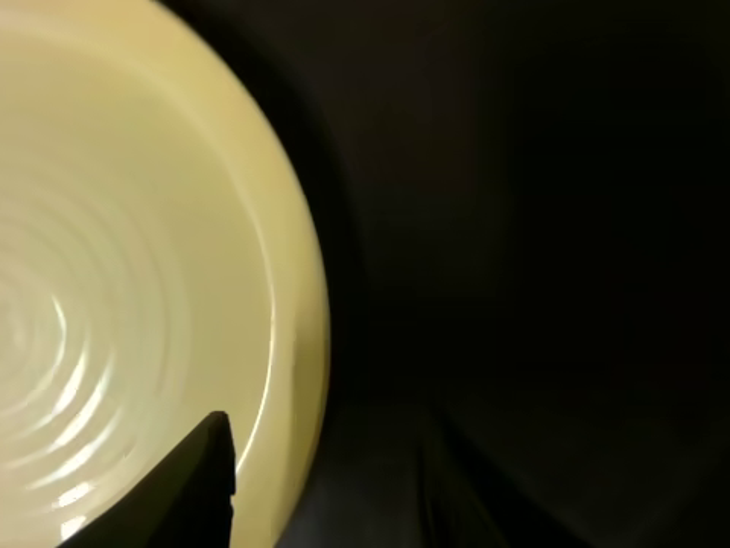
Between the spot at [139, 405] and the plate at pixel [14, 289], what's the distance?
4.4 cm.
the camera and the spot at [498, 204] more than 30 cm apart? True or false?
False.
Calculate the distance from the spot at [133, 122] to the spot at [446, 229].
8.7 cm.
